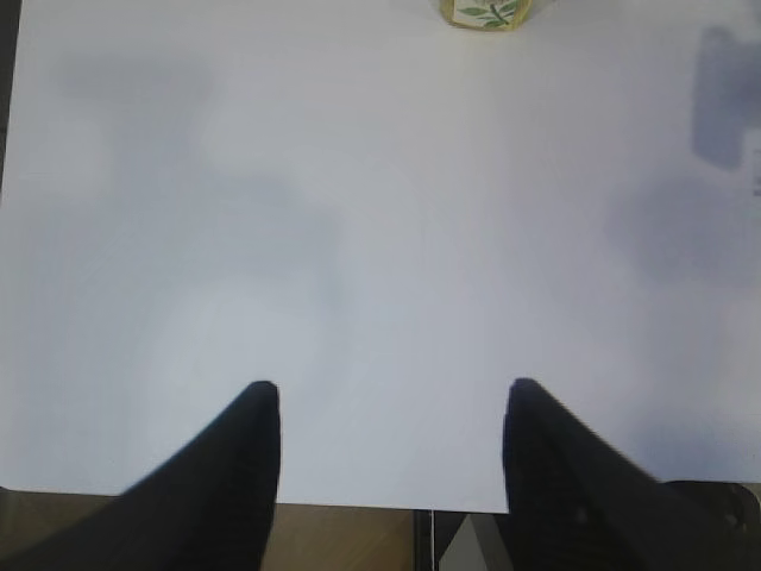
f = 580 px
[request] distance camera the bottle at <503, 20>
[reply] 38.1cm
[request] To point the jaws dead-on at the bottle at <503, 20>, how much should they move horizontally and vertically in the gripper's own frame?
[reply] Right 7.5cm; up 8.5cm
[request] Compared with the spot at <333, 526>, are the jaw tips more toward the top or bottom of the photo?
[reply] Top
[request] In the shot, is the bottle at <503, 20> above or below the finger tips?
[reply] Above
